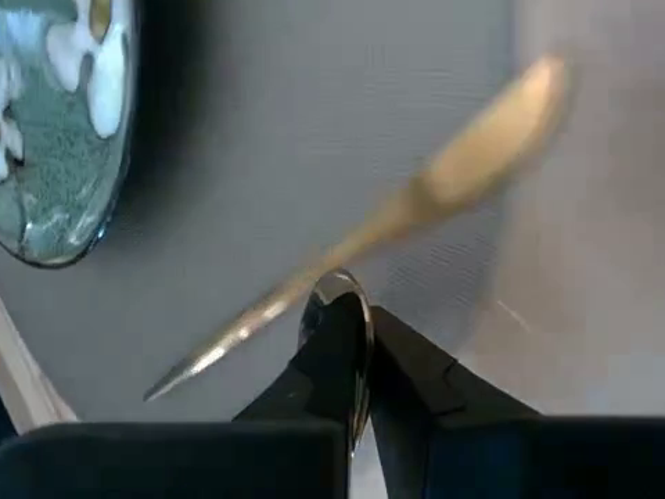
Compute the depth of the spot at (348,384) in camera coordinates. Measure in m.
around 0.067 metres

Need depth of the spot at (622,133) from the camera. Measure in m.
around 0.097 metres

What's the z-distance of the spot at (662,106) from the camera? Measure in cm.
around 9.2 centimetres

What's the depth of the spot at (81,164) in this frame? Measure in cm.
around 19.8 centimetres

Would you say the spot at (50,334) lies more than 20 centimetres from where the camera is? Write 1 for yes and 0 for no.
1

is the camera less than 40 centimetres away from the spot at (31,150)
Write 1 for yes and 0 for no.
1

